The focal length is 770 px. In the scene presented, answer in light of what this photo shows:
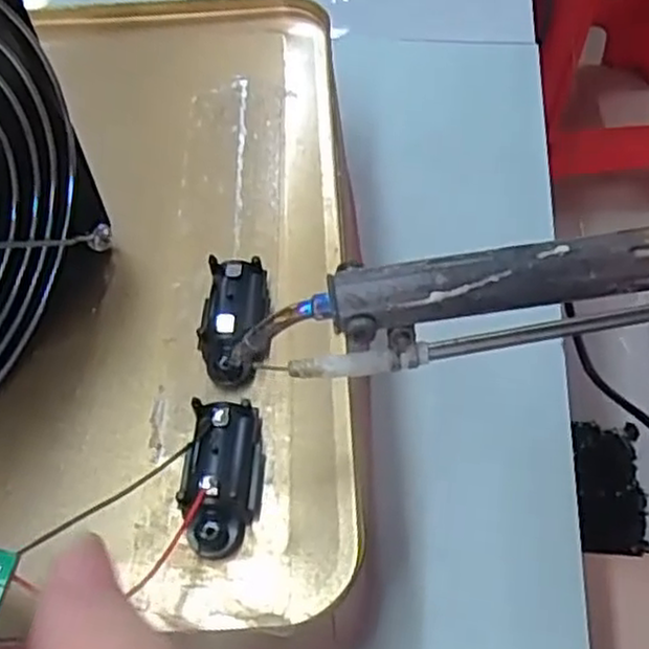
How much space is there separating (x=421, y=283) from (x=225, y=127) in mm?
134

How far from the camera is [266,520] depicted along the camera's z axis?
0.183m

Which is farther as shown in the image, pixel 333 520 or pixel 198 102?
pixel 198 102

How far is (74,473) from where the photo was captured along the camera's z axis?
193mm

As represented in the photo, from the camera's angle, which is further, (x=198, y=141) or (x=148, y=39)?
(x=148, y=39)

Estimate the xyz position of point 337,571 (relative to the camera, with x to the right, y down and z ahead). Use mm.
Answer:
(3, 56, 176)

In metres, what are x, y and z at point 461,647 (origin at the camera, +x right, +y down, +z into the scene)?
(0.039, 0.093, 0.225)

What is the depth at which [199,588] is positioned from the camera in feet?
0.575

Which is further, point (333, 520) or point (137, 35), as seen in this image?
point (137, 35)

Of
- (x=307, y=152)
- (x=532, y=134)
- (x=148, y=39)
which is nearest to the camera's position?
(x=307, y=152)

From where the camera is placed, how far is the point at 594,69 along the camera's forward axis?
4.918 feet

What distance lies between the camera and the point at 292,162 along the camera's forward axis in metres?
0.253

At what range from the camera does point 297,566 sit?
177 mm

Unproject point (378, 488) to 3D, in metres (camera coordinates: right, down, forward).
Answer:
(0.017, 0.050, 0.239)

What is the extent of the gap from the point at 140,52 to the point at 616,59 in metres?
1.410

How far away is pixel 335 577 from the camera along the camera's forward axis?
0.576 ft

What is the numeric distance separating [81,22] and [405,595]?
0.240 m

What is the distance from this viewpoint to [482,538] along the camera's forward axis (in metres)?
0.235

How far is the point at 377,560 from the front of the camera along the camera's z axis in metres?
0.233

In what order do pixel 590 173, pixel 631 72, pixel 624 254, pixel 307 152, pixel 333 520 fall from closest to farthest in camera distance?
pixel 624 254
pixel 333 520
pixel 307 152
pixel 590 173
pixel 631 72

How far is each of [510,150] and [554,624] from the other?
0.739 feet

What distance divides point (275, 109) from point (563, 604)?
18.4 cm

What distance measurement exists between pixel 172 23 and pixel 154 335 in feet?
0.482
